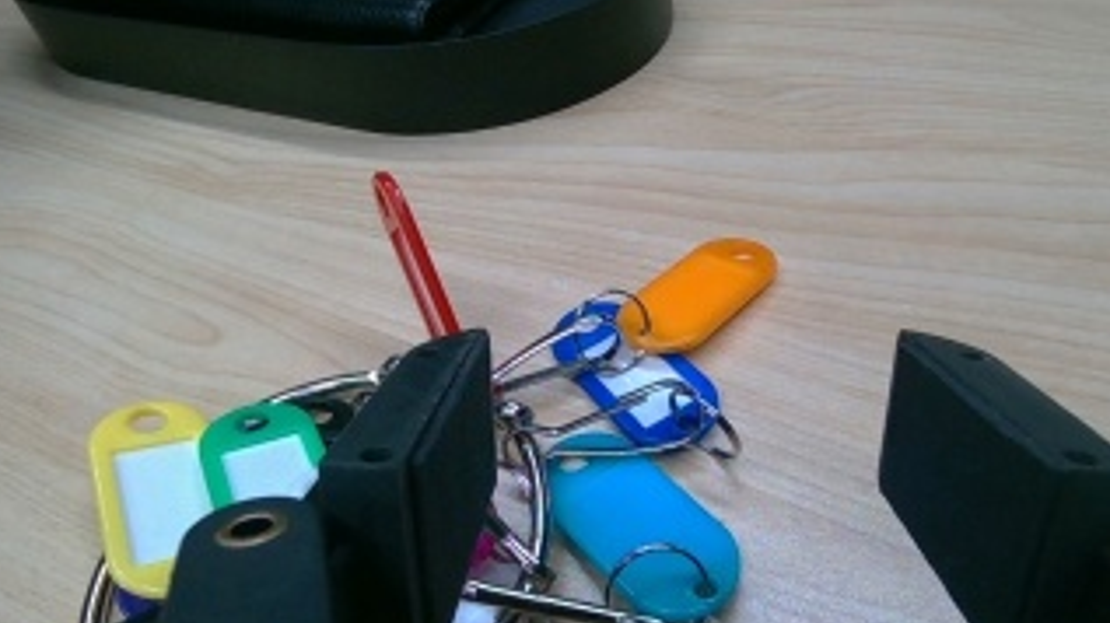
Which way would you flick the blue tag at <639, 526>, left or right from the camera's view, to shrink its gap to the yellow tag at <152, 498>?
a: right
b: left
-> b
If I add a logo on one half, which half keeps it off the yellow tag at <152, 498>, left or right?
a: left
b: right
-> b
